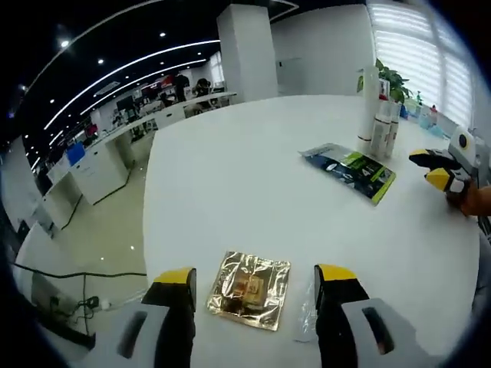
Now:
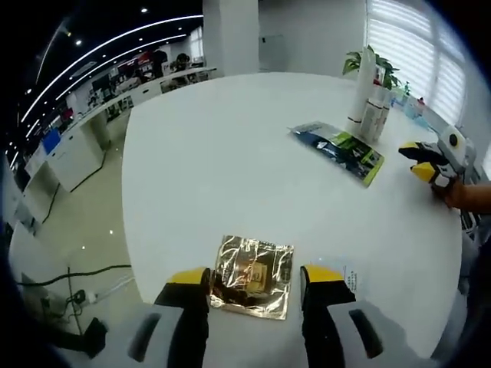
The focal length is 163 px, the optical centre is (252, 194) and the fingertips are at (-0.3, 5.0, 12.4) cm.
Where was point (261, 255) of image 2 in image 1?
[259, 269]
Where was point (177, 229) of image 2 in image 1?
[188, 243]
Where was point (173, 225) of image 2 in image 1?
[185, 240]
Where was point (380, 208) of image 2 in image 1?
[389, 225]
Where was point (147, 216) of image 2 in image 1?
[162, 230]
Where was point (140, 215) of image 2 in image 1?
[155, 229]
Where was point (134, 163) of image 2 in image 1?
[154, 183]
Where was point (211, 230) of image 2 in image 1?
[217, 244]
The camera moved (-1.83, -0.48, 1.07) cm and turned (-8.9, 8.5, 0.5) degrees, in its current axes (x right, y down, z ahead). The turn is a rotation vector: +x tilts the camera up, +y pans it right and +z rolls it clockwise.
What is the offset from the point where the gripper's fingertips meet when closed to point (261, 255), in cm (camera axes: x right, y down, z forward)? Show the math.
Match in image 1: (259, 269)
Lens distortion: small
Without the rotation = (259, 269) rotated by (8.9, -8.5, -0.5) degrees = (236, 240)
Parallax in x = 236 - 261 = -25 px
Pixels from centre = 236 - 252 = -16 px
Depth = (focal length × move right - pixels from centre × move ahead) / parallax = (163 × (-1.83) - (-16) × 1.07) / (-25) = (-298.29 - (-17.12)) / (-25) = -281.17 / (-25) = 11.2 cm
Right of the camera ≈ 0.6 cm
Down from the camera ≈ 4.4 cm
Offset = (right, down, depth) - fingertips = (0.6, 4.4, 11.2) - (-0.3, 5.0, 12.4) = (0.9, -0.6, -1.2) cm
Would the fingertips close on that exact spot? yes
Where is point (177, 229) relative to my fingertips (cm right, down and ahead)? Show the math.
Match in image 1: (188, 243)
Lens distortion: too large to triangulate
Depth by eye ≈ 13.8 cm
Right of the camera ≈ -7.0 cm
Down from the camera ≈ 3.3 cm
Offset = (right, down, depth) - fingertips = (-7.0, 3.3, 13.8) - (-0.3, 5.0, 12.4) = (-6.7, -1.7, 1.4) cm
Would the fingertips close on that exact spot? no
